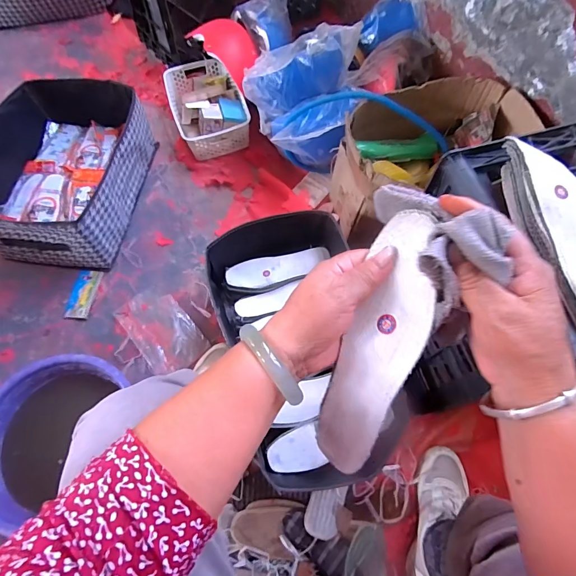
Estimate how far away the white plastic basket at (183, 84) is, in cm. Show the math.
Opposite edges: (194, 61), (225, 155)
Physical span ≈ 28.4 cm
Apparent span = √((225 - 194)² + (155 - 61)²) = 99 px
Focal length ≈ 370 px
Depth = focal length × physical span / apparent span = 370 × 28.4 / 99 = 106.1 cm
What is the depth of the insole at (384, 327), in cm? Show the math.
Opposite edges: (423, 212), (342, 472)
Physical span ≈ 21.8 cm
Apparent span = √((423 - 342)² + (472 - 212)²) = 272 px
Depth = focal length × physical span / apparent span = 370 × 21.8 / 272 = 29.7 cm
